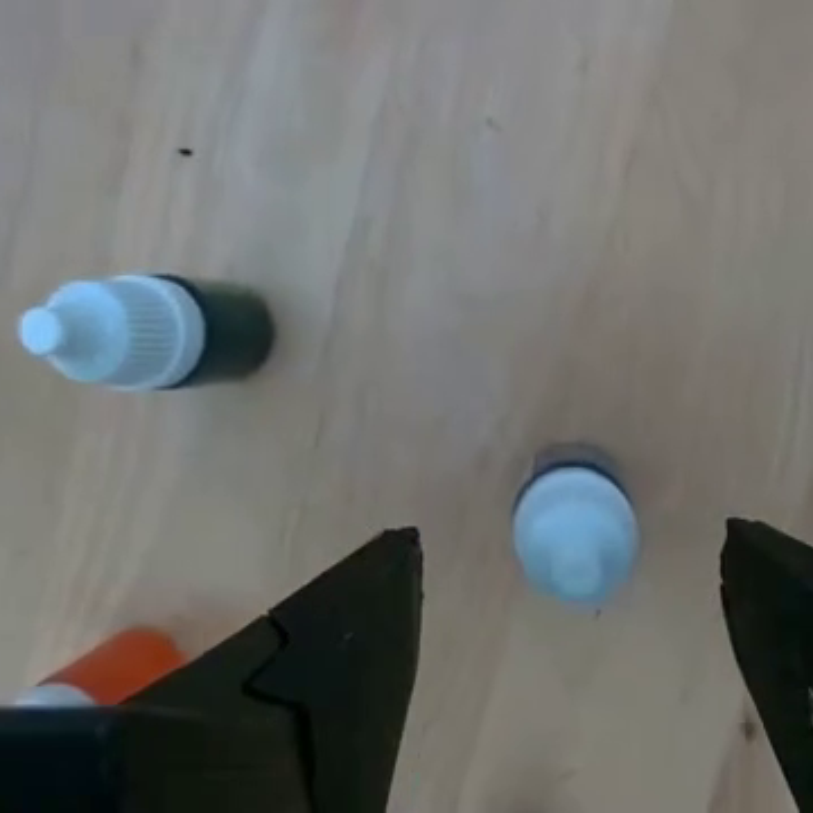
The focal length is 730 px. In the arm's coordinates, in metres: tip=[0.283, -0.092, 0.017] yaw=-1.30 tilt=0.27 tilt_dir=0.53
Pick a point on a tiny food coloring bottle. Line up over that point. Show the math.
Tiny food coloring bottle: pixel (574, 536)
Where the gripper would land: (566, 541)
Gap right in the picture: about 0.001 m
Gap up in the picture: about 0.004 m
Picture right, in the arm's axes = (cos(yaw), sin(yaw)) = (cos(-1.30), sin(-1.30)) = (0.267, -0.964)
Picture up, in the arm's axes = (-sin(yaw), cos(yaw)) = (0.964, 0.267)
Move = gap right * picture right + gap up * picture up = 0.001 * (0.267, -0.964) + 0.004 * (0.964, 0.267) = (0.004, 0.000) m
Target = tip + move = (0.283, -0.092) + (0.004, 0.000) = (0.287, -0.092) m
Length of the move = sqrt(0.004^2 + 0.000^2) = 0.004 m
Lined up before the move (within 0.02 m)? 0.004 < 0.02, so yes
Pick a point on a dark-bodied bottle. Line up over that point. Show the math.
Dark-bodied bottle: pixel (141, 333)
Where the gripper would land: (566, 541)
Gap right in the picture: about -0.061 m
Gap up in the picture: about 0.031 m
Picture right, in the arm's axes = (cos(yaw), sin(yaw)) = (cos(-1.30), sin(-1.30)) = (0.267, -0.964)
Picture up, in the arm's axes = (-sin(yaw), cos(yaw)) = (0.964, 0.267)
Move = gap right * picture right + gap up * picture up = -0.061 * (0.267, -0.964) + 0.031 * (0.964, 0.267) = (0.014, 0.067) m
Target = tip + move = (0.283, -0.092) + (0.014, 0.067) = (0.297, -0.025) m
Length of the move = sqrt(0.014^2 + 0.067^2) = 0.068 m
Lined up before the move (within 0.02 m)? 0.068 >= 0.02, so no
